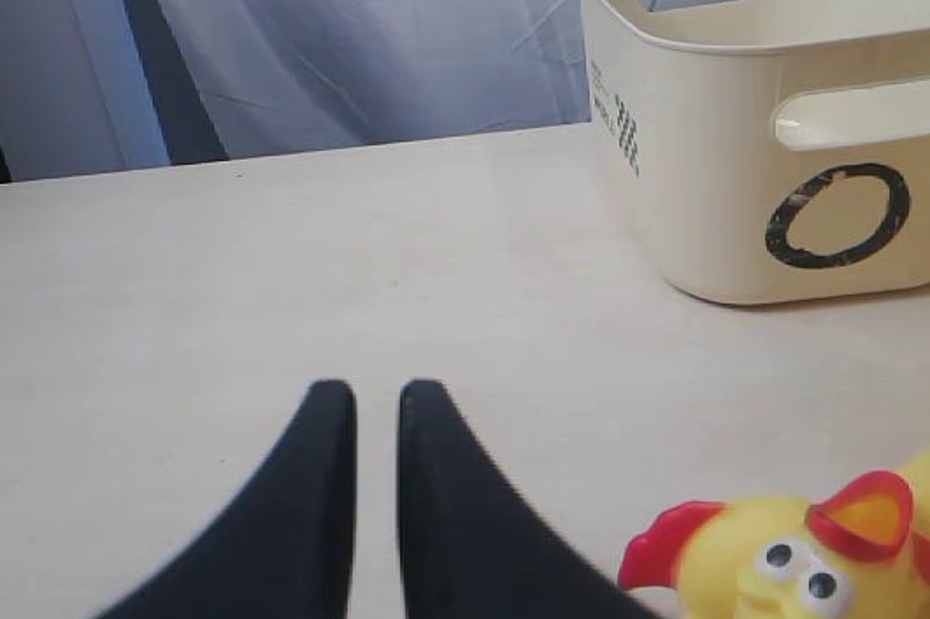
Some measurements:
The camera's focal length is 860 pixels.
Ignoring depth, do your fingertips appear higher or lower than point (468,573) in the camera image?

Higher

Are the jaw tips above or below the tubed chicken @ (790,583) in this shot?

Above

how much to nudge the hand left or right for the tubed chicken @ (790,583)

11 centimeters to the right

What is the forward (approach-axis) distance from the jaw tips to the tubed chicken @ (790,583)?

About 8 centimeters

